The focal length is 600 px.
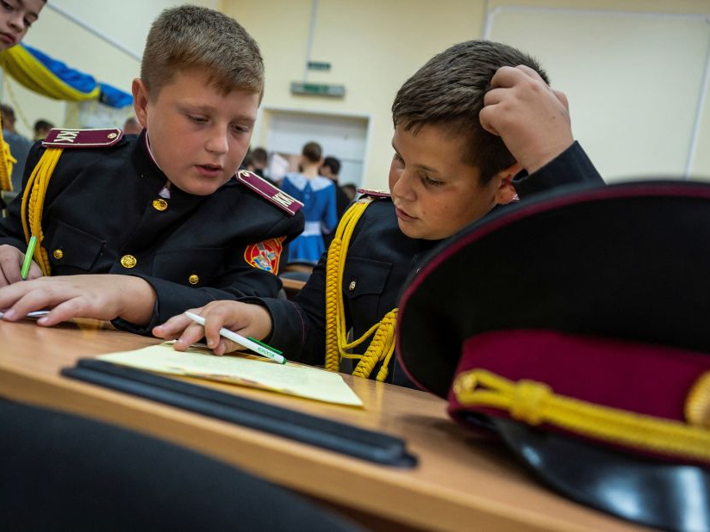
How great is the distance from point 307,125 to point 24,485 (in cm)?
698

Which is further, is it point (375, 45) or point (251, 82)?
point (375, 45)

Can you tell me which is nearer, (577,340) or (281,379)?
(577,340)

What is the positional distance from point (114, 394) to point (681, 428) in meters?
0.36

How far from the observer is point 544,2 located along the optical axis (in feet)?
20.1

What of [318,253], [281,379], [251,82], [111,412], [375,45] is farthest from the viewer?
[375,45]

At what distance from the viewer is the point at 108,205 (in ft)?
3.75

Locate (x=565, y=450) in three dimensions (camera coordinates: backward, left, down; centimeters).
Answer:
(-38, -13, 12)

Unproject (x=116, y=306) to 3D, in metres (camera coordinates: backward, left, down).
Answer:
(-0.81, 0.32, 0.06)

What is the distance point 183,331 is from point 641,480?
0.56m

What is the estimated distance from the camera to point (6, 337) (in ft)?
1.84

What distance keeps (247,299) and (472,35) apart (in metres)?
6.06

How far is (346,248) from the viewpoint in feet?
3.88

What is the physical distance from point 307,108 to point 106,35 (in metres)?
2.22

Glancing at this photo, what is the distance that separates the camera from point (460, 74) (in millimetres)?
912

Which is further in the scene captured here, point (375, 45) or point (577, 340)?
point (375, 45)

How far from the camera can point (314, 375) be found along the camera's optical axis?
2.31 ft

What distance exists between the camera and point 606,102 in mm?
5967

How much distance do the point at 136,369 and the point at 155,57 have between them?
2.77 ft

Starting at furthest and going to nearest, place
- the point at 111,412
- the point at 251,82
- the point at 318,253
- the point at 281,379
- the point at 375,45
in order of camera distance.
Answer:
1. the point at 375,45
2. the point at 318,253
3. the point at 251,82
4. the point at 281,379
5. the point at 111,412

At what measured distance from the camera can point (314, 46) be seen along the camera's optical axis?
6.82 m

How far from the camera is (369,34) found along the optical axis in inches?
261

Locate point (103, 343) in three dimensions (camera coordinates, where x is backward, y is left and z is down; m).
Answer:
(-0.64, 0.27, 0.08)
